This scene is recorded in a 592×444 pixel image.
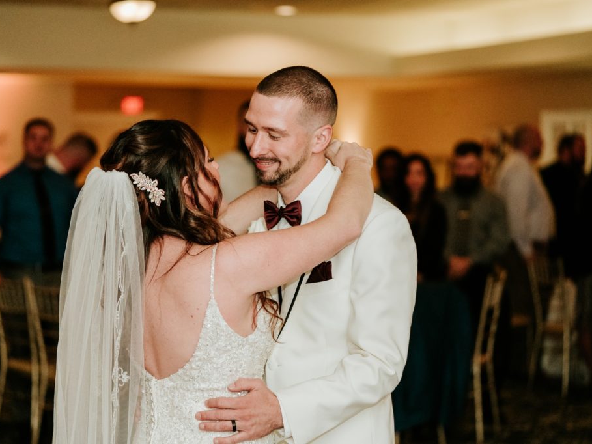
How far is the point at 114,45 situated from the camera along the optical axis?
23.9 ft

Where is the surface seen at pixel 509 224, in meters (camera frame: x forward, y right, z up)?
(6.83, 1.78, -0.02)

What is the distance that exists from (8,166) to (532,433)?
7807mm

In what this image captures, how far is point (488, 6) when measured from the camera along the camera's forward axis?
7.60 metres

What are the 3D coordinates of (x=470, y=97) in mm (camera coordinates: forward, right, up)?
(9168, 1954, 1396)

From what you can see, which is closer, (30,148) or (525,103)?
(30,148)

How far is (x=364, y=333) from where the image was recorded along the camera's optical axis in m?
2.05

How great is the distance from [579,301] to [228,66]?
3.72 m

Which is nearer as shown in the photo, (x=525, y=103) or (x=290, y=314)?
(x=290, y=314)

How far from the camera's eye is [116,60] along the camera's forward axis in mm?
7298

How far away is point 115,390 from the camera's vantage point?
2.13m

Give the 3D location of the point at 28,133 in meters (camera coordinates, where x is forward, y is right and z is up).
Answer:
(5.50, -1.82, 0.60)

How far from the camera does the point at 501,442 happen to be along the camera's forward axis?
5.02 m

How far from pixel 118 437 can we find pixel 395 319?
2.62ft

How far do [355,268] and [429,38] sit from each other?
21.4 feet

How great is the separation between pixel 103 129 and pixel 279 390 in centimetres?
1129

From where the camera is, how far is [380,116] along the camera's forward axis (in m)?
10.3

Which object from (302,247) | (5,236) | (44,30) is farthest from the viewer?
(44,30)

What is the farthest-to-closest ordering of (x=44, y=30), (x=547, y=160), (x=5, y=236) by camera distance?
1. (x=547, y=160)
2. (x=44, y=30)
3. (x=5, y=236)

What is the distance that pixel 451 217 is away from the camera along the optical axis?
605cm

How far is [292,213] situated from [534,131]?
19.5 ft

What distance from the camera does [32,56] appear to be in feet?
23.2

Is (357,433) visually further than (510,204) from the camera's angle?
No
